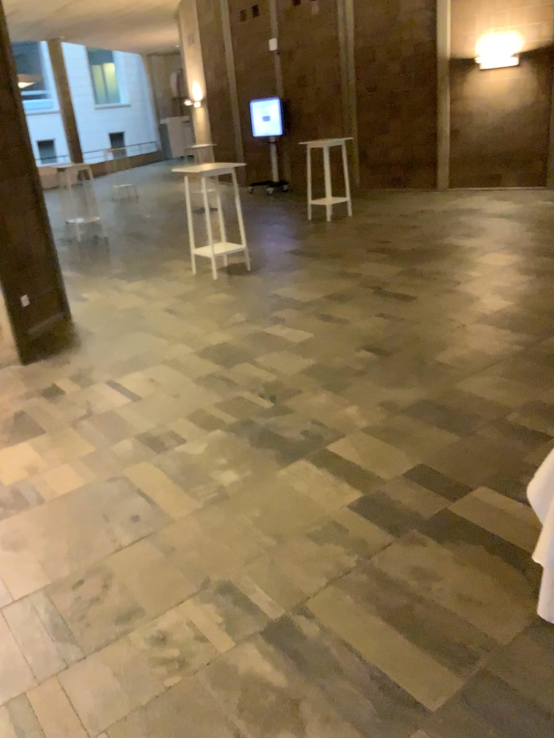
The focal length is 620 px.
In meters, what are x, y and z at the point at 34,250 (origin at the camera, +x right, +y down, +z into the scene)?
(-1.92, -0.88, 4.95)

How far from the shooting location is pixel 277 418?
3594mm

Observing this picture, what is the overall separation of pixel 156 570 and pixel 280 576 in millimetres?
500

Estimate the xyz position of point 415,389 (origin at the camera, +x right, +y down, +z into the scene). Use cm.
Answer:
(85, 17, 377)

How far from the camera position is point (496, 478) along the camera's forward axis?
2.83 meters

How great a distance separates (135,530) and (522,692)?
5.35 feet

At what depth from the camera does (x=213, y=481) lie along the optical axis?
9.97ft

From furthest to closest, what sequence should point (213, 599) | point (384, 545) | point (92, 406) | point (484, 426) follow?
point (92, 406), point (484, 426), point (384, 545), point (213, 599)

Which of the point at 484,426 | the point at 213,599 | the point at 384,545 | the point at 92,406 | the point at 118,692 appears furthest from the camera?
the point at 92,406

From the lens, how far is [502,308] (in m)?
5.00

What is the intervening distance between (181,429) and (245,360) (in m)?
1.03

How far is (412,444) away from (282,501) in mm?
790

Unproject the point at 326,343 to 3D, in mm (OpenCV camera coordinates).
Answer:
(377, -134, 4645)

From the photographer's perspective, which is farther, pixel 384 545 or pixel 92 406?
pixel 92 406

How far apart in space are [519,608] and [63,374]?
11.4 feet

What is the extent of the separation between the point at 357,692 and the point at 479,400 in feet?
6.78

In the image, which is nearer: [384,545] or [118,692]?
[118,692]

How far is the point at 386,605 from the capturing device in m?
2.18

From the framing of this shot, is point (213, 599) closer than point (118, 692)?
No

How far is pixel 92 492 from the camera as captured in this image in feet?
9.95

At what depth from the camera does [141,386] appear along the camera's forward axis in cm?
419

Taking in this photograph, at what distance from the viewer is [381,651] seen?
1999 mm

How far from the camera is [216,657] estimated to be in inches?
80.3
